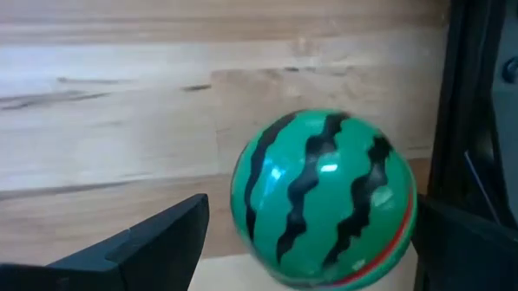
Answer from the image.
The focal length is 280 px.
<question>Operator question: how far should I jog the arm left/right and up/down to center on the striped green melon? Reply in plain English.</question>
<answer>Needs 0.0 inches to the right and 0.8 inches up to point at the striped green melon.</answer>
